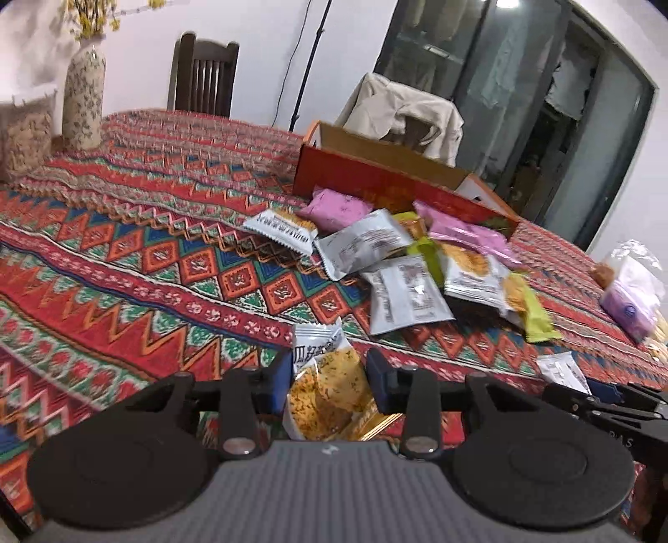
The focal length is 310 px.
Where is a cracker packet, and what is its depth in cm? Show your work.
Position in the image: (295, 232)
Endpoints: (255, 215), (313, 241)
Apparent span = √((313 - 255)² + (241 - 215)²) = 64 px
True span ≈ 5.6 cm
Depth = focal length × true span / apparent span = 310 × 5.6 / 64 = 27.1 cm
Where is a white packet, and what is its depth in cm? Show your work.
Position in the image: (365, 242)
Endpoints: (322, 262), (399, 225)
Apparent span = √((399 - 322)² + (262 - 225)²) = 85 px
True span ≈ 8.0 cm
Depth = focal length × true span / apparent span = 310 × 8.0 / 85 = 29.2 cm
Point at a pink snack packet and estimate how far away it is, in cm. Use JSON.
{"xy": [476, 238], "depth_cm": 32.6}
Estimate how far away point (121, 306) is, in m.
0.177
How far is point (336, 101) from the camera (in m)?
1.702
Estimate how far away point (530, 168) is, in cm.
312.5
